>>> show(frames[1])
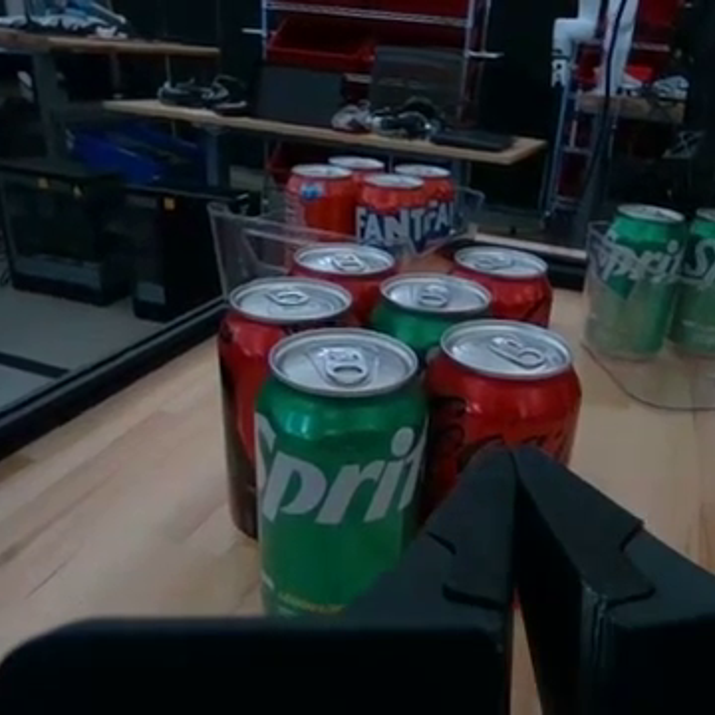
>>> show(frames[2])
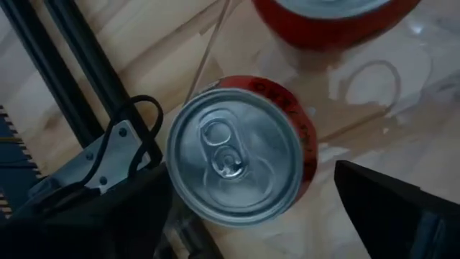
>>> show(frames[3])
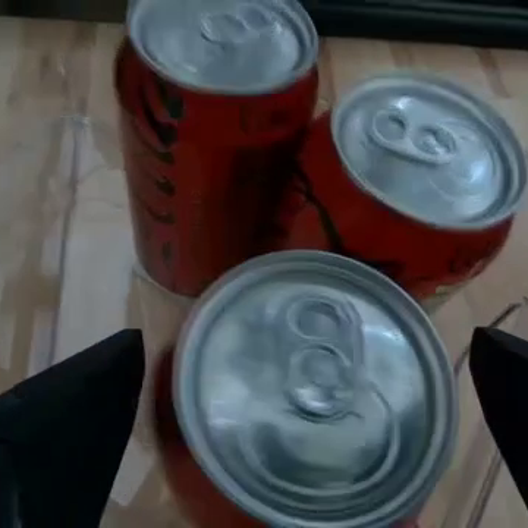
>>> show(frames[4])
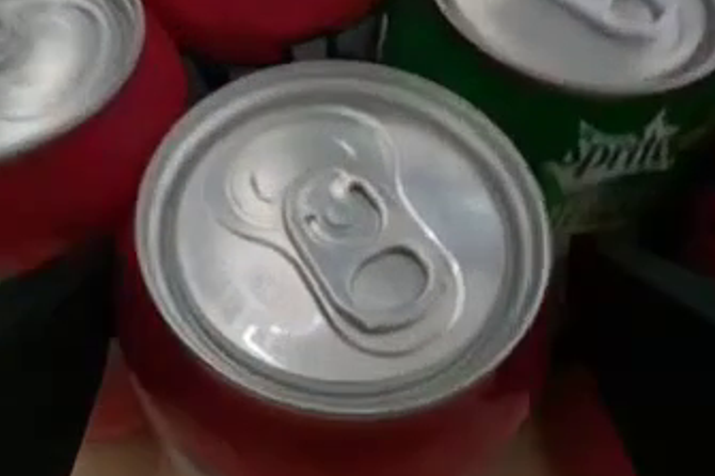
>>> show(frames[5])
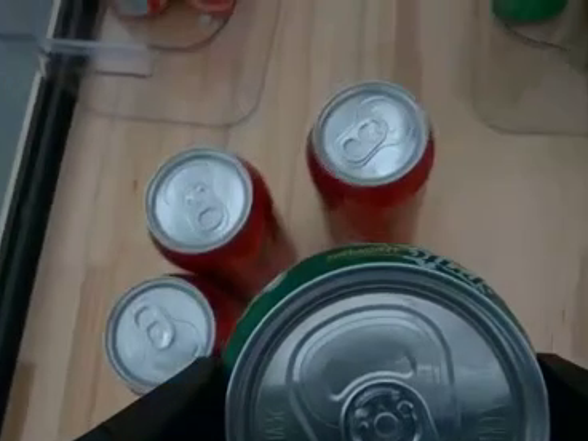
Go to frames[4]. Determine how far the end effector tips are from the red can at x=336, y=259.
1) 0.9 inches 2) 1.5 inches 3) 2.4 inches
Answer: 1)
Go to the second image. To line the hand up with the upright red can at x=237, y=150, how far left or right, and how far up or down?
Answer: left 0.3 inches and up 0.7 inches
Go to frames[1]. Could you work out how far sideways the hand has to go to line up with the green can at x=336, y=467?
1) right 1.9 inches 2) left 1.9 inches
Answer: 2)
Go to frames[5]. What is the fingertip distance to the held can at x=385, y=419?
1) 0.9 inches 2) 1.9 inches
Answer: 1)
